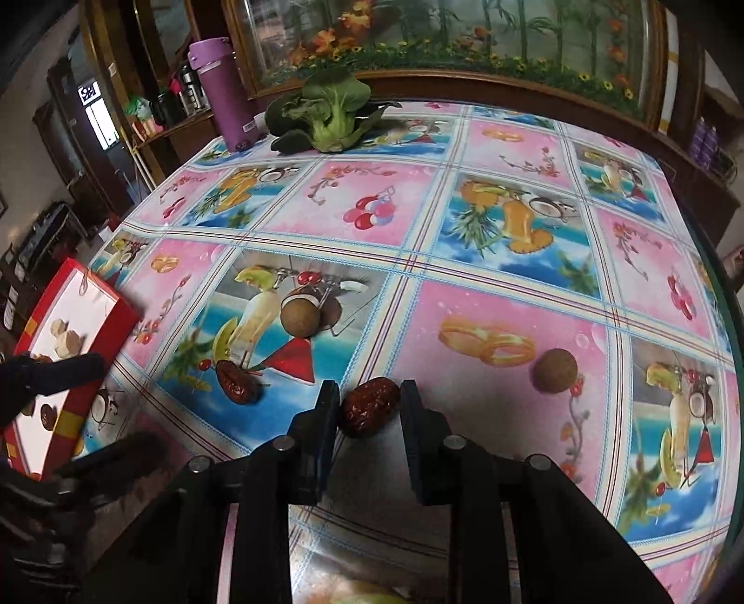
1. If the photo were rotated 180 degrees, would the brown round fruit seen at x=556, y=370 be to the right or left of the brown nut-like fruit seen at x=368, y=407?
Left.
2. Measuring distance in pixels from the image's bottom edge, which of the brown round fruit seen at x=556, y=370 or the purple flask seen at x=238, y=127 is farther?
The purple flask.
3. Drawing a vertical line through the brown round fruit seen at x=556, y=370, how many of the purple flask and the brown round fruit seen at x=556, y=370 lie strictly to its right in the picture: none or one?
None.
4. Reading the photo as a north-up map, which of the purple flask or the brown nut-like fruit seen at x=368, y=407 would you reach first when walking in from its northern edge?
The purple flask.
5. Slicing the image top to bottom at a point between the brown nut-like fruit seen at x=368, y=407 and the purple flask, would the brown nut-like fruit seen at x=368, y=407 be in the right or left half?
Right.
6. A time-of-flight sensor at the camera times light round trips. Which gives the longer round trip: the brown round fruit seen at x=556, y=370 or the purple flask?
The purple flask.
